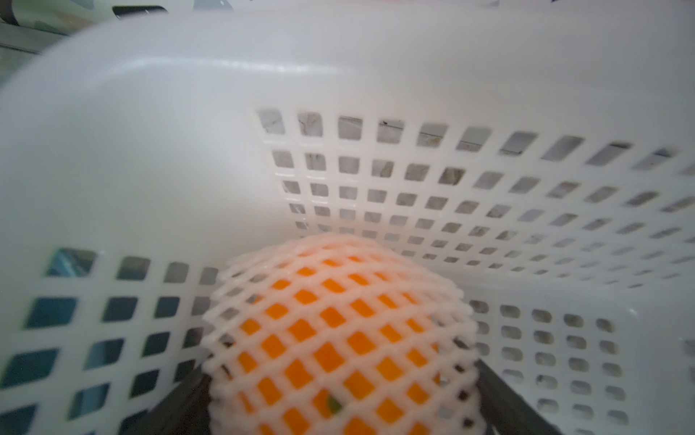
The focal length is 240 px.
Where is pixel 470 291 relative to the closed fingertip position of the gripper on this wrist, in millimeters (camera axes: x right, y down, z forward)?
(67, -14, 32)

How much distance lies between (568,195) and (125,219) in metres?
0.122

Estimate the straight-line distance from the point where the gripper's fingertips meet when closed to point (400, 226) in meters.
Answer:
0.052

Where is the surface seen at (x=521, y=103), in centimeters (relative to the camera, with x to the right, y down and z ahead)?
(3.7, -2.2, 5.0)

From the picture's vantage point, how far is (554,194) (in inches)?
2.86

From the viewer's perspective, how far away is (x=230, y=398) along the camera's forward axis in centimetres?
6.7

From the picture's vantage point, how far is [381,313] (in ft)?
0.232

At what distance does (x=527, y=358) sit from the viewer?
0.395ft

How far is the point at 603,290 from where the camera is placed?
11.9cm

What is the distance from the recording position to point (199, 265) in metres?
0.085

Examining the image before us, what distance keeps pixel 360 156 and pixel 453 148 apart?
0.95 inches

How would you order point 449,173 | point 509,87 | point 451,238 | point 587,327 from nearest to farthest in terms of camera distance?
point 509,87, point 449,173, point 451,238, point 587,327

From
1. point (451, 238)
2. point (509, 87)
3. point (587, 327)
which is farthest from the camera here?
point (587, 327)

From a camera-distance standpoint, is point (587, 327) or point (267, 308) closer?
point (267, 308)

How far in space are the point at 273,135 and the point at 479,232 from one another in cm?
8.4

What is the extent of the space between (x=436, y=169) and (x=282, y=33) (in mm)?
49

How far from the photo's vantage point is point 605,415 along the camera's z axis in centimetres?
11.4

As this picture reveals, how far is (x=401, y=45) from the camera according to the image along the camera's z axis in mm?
48

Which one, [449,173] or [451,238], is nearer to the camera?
[449,173]

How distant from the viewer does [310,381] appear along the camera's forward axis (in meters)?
0.065

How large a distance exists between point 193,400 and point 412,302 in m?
0.068

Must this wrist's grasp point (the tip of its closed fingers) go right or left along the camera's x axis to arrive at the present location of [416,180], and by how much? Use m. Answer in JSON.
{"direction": "right", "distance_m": 0.023}

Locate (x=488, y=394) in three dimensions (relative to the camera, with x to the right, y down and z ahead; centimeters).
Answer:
(4.2, 4.8, 7.0)

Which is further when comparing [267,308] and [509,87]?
[267,308]

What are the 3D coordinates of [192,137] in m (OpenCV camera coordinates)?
(-0.039, -0.019, 0.064)

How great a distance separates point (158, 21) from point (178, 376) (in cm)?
9.5

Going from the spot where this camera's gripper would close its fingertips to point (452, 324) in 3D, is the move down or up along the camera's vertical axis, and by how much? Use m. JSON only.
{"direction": "up", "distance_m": 0.019}
